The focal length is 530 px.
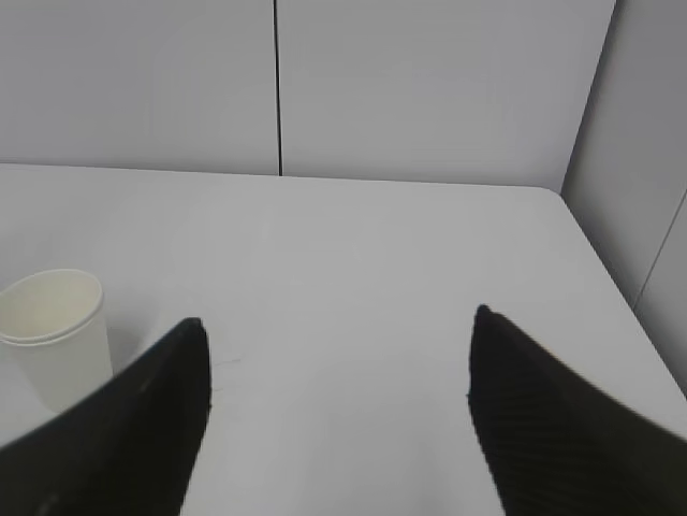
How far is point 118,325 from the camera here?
472 mm

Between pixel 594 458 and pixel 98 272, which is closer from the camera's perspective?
pixel 594 458

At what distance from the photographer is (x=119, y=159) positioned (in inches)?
28.05

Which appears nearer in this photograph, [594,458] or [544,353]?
[594,458]

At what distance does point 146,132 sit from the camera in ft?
2.27

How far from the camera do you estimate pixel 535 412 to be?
89 millimetres

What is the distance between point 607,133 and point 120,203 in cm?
58.4

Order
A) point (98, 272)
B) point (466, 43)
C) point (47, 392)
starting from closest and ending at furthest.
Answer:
point (47, 392) < point (98, 272) < point (466, 43)

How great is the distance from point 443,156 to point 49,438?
66.8 cm

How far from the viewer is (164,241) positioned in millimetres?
579

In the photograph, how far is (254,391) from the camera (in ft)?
1.38

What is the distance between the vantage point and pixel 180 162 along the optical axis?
28.14 inches

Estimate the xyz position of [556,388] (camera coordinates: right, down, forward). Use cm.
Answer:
(3.5, 2.5, 8.7)

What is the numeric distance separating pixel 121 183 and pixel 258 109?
0.20 metres

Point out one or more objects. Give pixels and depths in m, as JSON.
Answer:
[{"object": "cup", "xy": [56, 337], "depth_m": 0.346}]

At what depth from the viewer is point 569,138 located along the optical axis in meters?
0.69

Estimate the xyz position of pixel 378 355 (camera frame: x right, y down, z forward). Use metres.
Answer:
(0.028, 0.101, 0.456)

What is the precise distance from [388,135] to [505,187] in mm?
176
